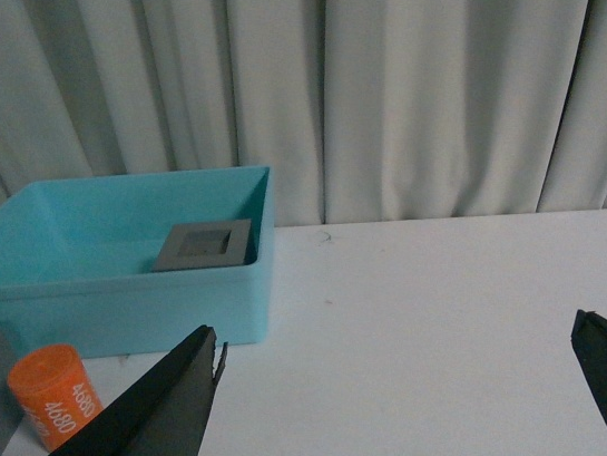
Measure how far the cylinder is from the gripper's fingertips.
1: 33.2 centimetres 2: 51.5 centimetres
1: 33.2 centimetres

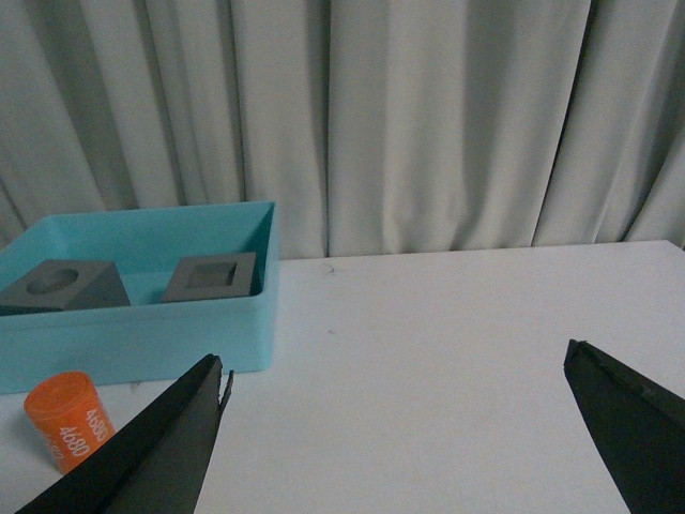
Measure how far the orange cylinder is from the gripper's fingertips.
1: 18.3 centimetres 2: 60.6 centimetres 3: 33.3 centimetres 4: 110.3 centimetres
3: 33.3 centimetres

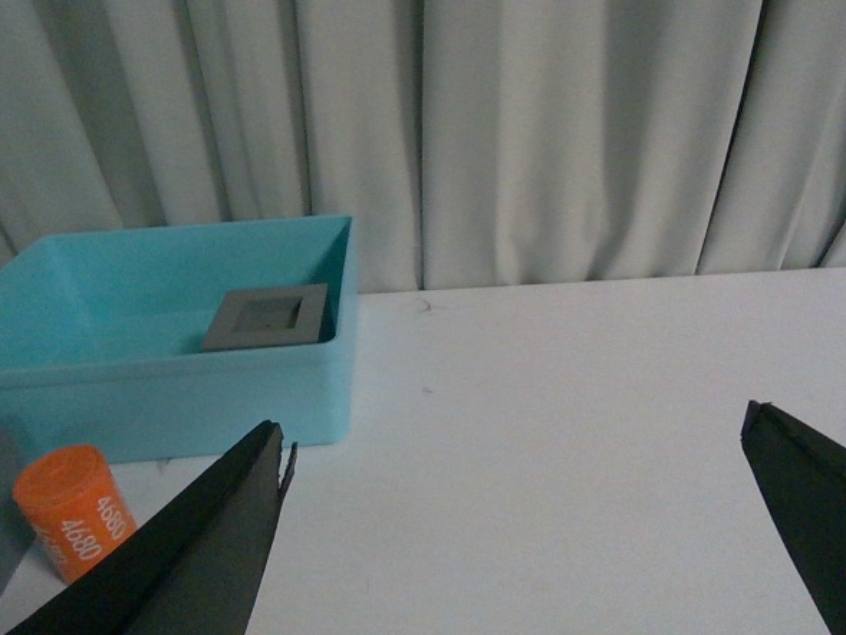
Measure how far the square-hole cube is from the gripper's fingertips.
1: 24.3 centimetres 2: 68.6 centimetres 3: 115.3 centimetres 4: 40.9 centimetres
4: 40.9 centimetres

